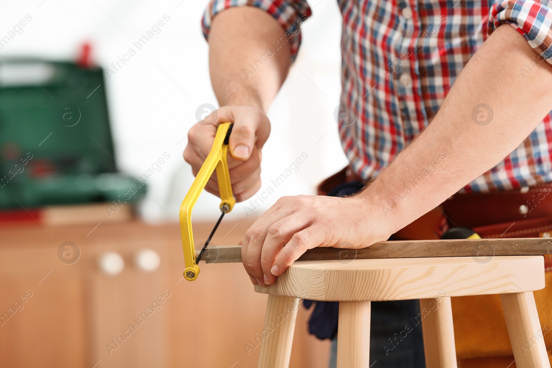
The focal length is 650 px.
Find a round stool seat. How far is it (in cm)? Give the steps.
Position in the image: (407, 277)
Edges: (255, 286), (542, 273)
Size in the image = √((542 − 255)² + (286 − 273)²) = 287 px
True size ≈ 33.0 cm
Depth = focal length × true size ÷ size in the image = 650 × 33.0 ÷ 287 = 74.7 cm
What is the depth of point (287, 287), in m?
0.795
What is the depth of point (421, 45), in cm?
105.2
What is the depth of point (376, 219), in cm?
84.5
